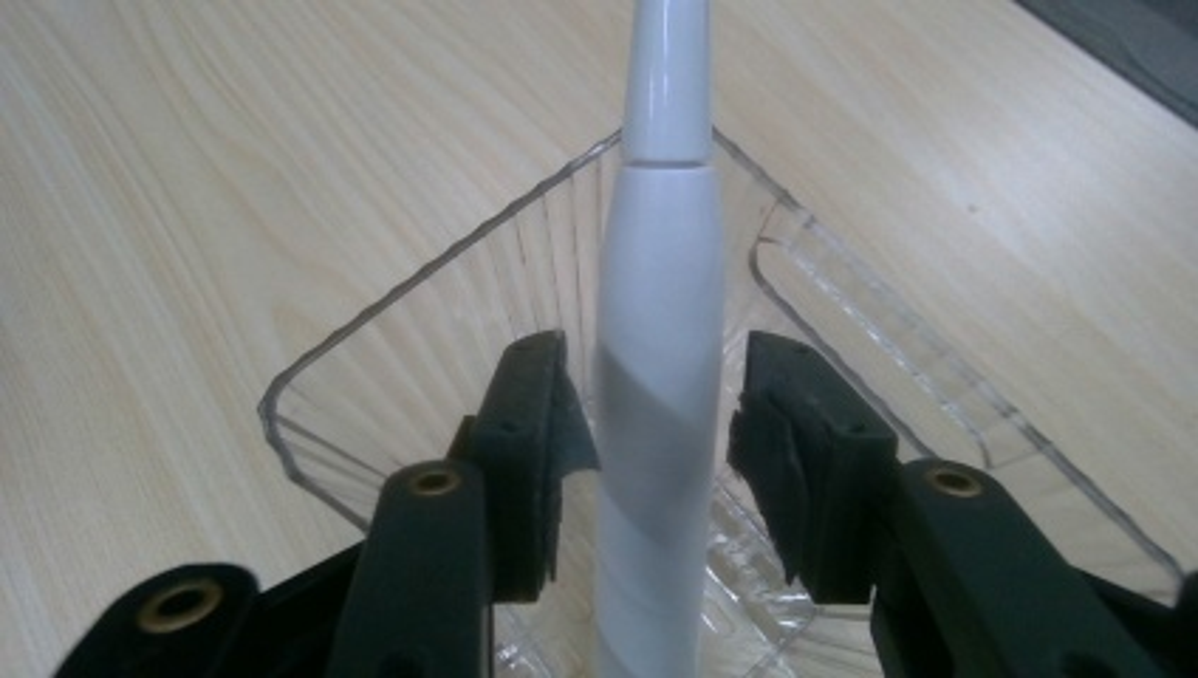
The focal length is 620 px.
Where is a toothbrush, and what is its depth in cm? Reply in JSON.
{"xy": [662, 241], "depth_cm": 8.2}
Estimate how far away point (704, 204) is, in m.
0.083
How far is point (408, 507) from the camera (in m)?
0.064
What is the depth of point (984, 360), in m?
0.221
